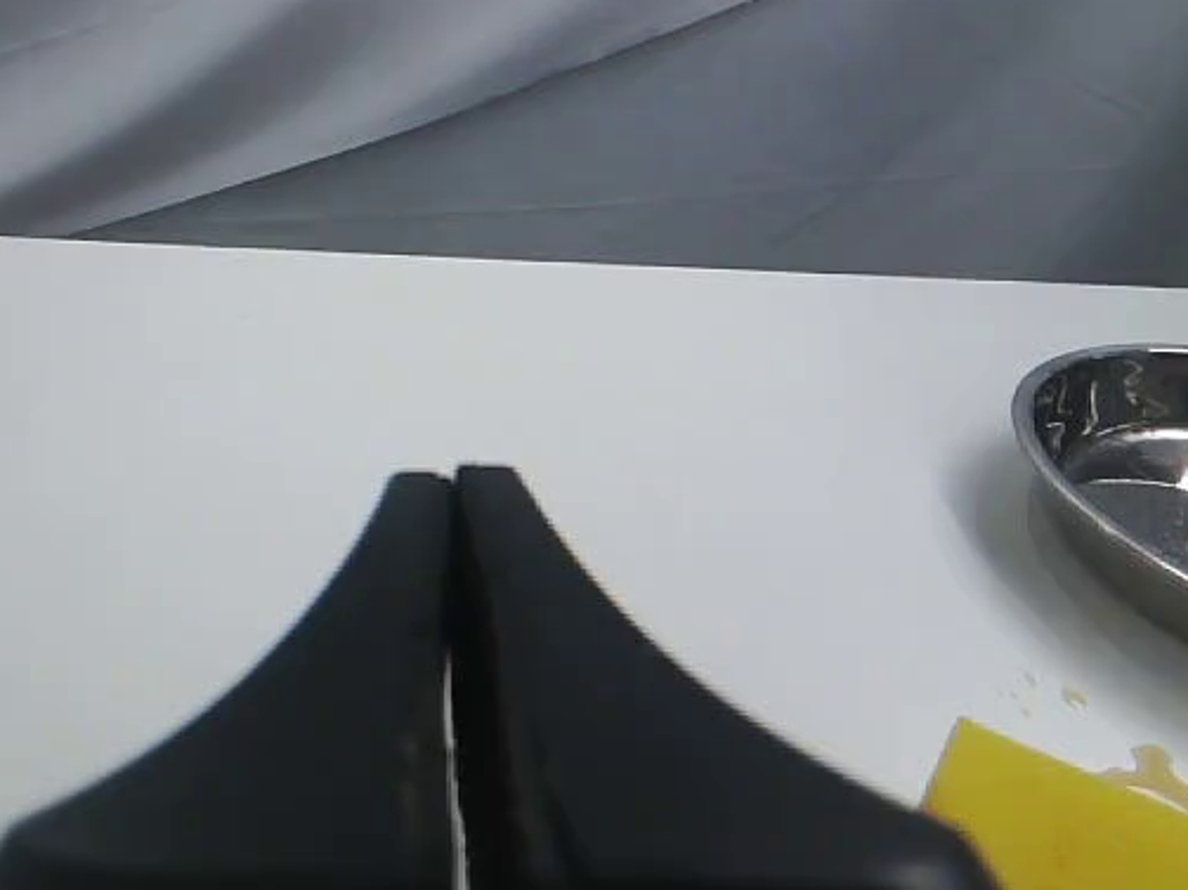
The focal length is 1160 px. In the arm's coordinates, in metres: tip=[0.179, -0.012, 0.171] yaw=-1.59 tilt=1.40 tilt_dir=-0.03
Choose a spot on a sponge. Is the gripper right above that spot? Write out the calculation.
Sponge: at (1064, 827)
Going straight down, the gripper lands: below the image
Error right in the image ≈ 0.150 m
Error up in the image ≈ 0.082 m
Image right, in the arm's axes = (cos(yaw), sin(yaw)) = (cos(-1.59), sin(-1.59)) = (-0.019, -1.000)
Image up, in the arm's axes = (-sin(yaw), cos(yaw)) = (1.000, -0.019)
Move = error right · image right + error up · image up = 0.150 · (-0.019, -1.000) + 0.082 · (1.000, -0.019) = (0.079, -0.152) m
New position = tip + move = (0.179, -0.012) + (0.079, -0.152) = (0.258, -0.164) m
Length of the move = √(0.079² + (-0.152)²) = 0.171 m
Lined up (within 0.02 m)? 0.171 ≥ 0.02, so no
